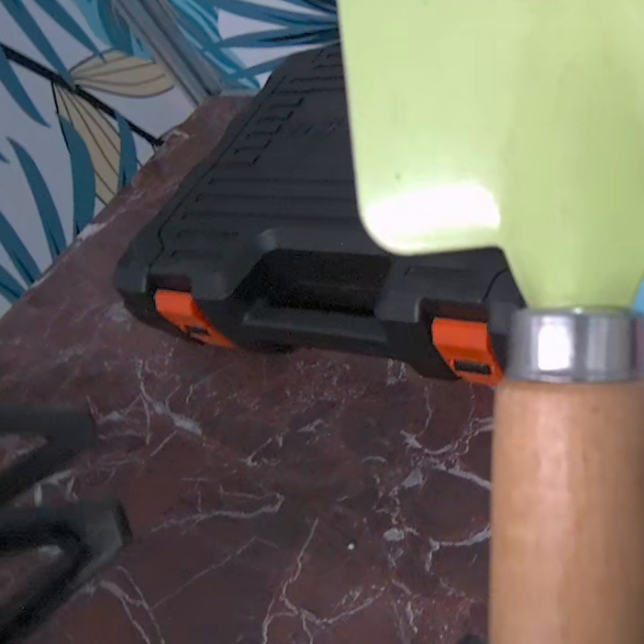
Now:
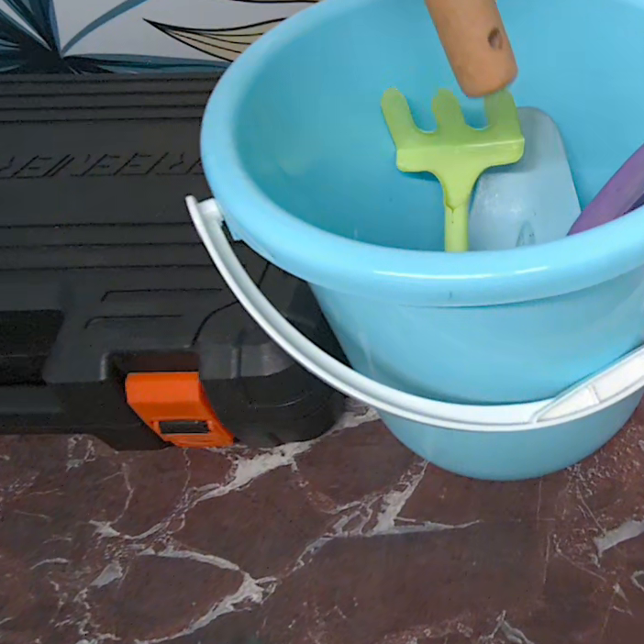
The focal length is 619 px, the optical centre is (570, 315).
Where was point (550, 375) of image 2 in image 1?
out of view
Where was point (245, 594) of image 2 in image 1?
hidden
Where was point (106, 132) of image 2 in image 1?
hidden
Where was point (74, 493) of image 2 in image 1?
[391, 405]
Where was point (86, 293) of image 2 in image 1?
hidden
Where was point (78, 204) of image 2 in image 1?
hidden
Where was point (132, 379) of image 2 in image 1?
[437, 322]
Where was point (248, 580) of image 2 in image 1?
hidden
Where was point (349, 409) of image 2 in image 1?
hidden
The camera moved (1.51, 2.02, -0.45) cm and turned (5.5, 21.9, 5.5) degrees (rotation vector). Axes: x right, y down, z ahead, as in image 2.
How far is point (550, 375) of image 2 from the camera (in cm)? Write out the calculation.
In image 1: out of view, so can't triangulate
Estimated depth: about 25.0 cm
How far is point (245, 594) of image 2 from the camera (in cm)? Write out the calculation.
In image 1: hidden, so can't triangulate
Estimated depth: about 30.4 cm
